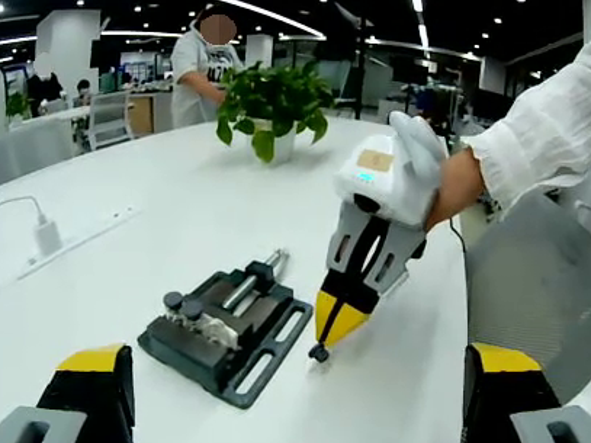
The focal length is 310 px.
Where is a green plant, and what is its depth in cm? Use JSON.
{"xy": [289, 98], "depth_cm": 76.4}
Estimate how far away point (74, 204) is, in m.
0.557
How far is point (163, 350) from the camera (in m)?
0.244
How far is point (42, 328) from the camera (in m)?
0.256
